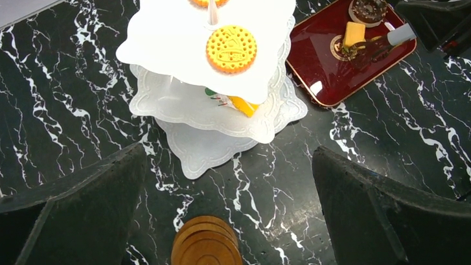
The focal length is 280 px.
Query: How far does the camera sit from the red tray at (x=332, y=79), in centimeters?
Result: Close to 53.3 cm.
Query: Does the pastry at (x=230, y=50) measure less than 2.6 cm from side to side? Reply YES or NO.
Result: NO.
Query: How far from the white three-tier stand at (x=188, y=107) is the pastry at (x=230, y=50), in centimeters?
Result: About 13.2 cm apart.
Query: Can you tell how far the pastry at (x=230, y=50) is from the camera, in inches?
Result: I'd estimate 10.3 in.
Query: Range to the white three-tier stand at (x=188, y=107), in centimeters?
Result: That's 37.1 cm.
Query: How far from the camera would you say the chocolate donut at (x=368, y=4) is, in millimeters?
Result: Around 538 mm.
